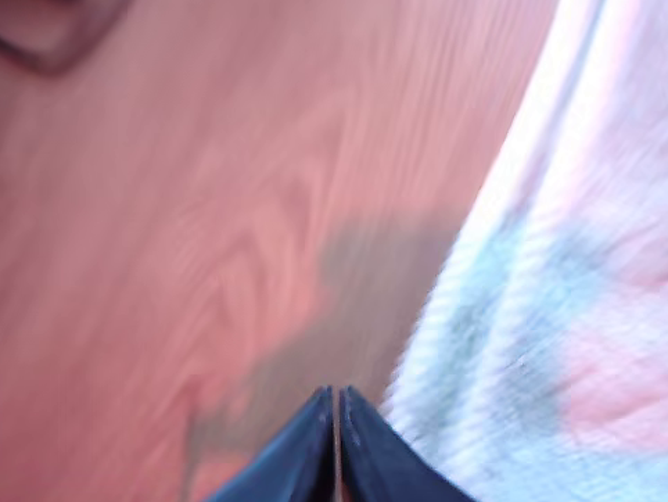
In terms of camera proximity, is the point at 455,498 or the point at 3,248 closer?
the point at 455,498

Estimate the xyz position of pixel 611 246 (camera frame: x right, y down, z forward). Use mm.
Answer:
(87, -1, 201)

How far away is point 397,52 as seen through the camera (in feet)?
0.804

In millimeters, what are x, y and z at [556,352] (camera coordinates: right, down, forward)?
(71, 33, 202)

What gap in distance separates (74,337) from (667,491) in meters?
0.235

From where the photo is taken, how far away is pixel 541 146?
0.208 metres

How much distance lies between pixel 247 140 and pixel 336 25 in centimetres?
5.9

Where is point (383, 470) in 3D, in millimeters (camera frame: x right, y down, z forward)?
(7, 33, 93)

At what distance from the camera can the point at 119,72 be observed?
30.0 centimetres

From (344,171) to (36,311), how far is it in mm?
162

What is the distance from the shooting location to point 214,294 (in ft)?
0.837

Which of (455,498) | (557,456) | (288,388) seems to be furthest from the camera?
(288,388)

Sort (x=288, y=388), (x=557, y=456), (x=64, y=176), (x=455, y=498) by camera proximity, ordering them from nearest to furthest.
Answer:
(x=455, y=498), (x=557, y=456), (x=288, y=388), (x=64, y=176)

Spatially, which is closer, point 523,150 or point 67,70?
point 523,150

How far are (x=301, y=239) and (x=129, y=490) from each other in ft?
0.406

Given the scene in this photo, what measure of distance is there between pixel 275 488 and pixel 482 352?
13.5cm

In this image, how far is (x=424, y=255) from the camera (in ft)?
0.738

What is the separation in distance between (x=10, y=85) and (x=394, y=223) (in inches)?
9.01

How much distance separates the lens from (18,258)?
301 millimetres

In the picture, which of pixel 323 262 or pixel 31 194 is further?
pixel 31 194

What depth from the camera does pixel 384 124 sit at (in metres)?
0.241

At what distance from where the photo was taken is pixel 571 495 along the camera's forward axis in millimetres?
192

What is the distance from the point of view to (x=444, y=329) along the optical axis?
216 millimetres
